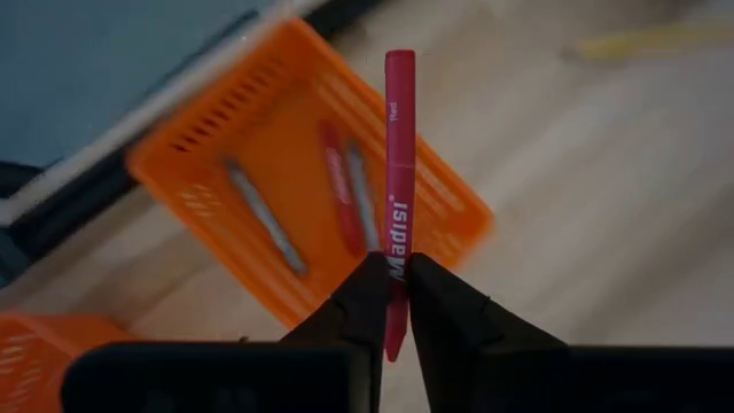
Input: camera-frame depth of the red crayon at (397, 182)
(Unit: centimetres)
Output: 9.9 centimeters, roughly.
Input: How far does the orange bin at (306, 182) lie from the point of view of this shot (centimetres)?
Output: 23.7 centimeters or so.
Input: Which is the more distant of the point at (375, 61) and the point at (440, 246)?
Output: The point at (375, 61) lies farther out.
